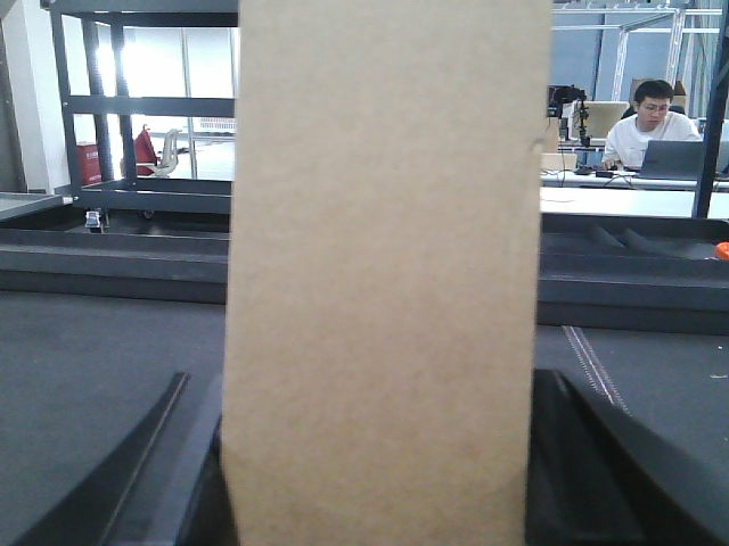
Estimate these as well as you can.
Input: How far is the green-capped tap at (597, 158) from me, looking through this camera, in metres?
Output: No green-capped tap visible
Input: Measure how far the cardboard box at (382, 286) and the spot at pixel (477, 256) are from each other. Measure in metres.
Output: Around 0.016 m
